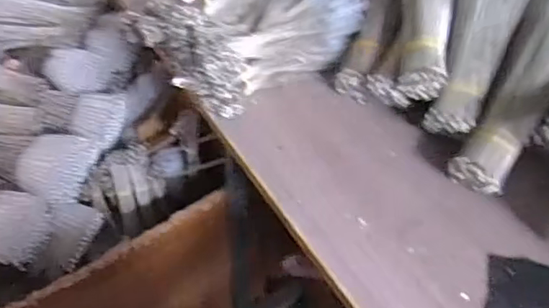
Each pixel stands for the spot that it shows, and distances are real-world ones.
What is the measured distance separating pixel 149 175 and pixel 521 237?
1.858 feet

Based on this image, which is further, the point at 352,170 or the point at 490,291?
the point at 352,170

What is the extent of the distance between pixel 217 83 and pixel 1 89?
510 millimetres

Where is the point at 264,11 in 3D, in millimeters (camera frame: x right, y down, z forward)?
(-15, -173, 692)

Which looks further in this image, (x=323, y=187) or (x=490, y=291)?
(x=323, y=187)

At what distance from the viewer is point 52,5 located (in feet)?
3.34

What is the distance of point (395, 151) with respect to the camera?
2.027ft

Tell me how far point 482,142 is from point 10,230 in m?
0.60

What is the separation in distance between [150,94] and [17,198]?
1.349ft

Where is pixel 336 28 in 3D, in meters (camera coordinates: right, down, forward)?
(0.072, -0.150, 0.689)

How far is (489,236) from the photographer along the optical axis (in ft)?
1.77

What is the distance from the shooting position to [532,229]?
55.3 centimetres

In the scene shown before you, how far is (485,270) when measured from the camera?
1.674 feet

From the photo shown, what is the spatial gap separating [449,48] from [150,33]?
343mm

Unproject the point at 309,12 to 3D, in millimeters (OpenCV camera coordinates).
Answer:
(40, -170, 692)

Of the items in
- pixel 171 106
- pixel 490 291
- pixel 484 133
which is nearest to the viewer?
pixel 490 291

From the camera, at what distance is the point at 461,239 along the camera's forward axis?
0.54 metres

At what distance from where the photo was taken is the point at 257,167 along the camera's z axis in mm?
582

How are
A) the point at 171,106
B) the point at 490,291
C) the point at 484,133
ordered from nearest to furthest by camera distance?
the point at 490,291 < the point at 484,133 < the point at 171,106

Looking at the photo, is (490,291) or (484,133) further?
(484,133)

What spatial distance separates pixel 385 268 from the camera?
508 millimetres

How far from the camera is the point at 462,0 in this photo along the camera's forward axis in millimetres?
598

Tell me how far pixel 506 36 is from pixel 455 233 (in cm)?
20.7
